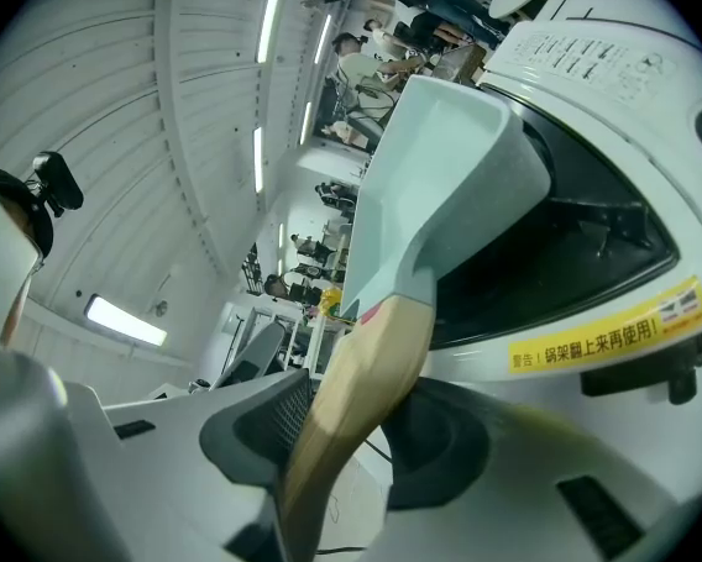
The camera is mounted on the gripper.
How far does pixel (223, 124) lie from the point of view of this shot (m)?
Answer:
1.96 m
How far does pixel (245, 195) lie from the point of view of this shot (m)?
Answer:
3.62 m
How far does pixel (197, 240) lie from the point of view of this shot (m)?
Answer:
2.51 m
